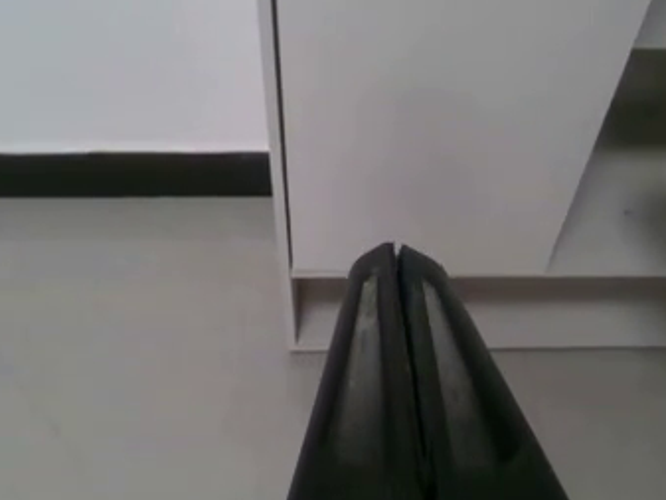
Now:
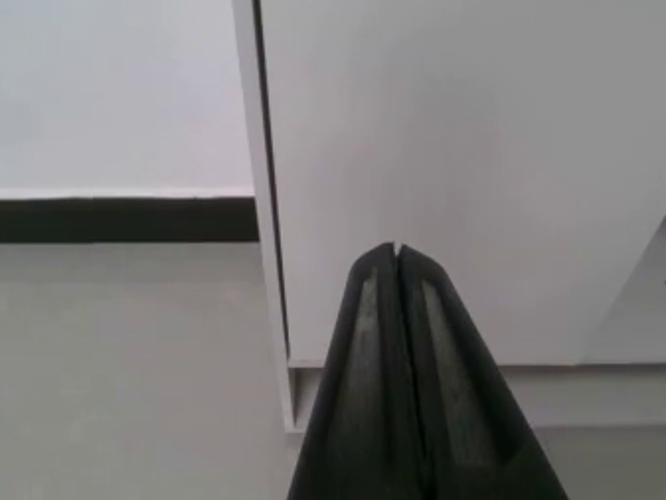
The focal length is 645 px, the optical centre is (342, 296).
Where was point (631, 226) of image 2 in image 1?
[577, 133]
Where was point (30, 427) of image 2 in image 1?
[63, 349]
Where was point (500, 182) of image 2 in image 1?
[469, 92]
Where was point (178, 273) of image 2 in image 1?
[192, 222]
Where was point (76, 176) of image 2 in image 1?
[102, 132]
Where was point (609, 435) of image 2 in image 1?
[578, 356]
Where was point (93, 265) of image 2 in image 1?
[115, 216]
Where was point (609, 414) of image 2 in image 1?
[577, 337]
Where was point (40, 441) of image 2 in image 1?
[72, 361]
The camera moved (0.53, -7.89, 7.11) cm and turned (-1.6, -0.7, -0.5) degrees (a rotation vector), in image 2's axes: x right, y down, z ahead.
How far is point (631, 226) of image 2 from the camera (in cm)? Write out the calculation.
Match in image 1: (577, 133)
Lens distortion: small
Corrected for the turn = (577, 133) rotated by (1.6, 0.7, 0.5) degrees = (589, 115)
Shift in y = 115 - 226 = -111 px
Pixels from centre = 115 - 296 = -181 px
Depth = (focal length * move down - pixels from centre * move ahead) / shift = (645 * (-7.89) - (-181) * 7.11) / (-111) = (-5089.05 - (-1286.91)) / (-111) = -3802.14 / (-111) = 34.3 cm
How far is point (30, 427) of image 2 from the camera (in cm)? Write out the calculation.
Match in image 1: (63, 349)
Lens distortion: small
Corrected for the turn = (63, 349) rotated by (1.6, 0.7, 0.5) degrees = (72, 328)
Shift in y = 328 - 427 = -99 px
Pixels from centre = 328 - 296 = 32 px
Depth = (focal length * move down - pixels from centre * move ahead) / shift = (645 * (-7.89) - 32 * 7.11) / (-99) = (-5089.05 - 227.52) / (-99) = -5316.57 / (-99) = 53.7 cm
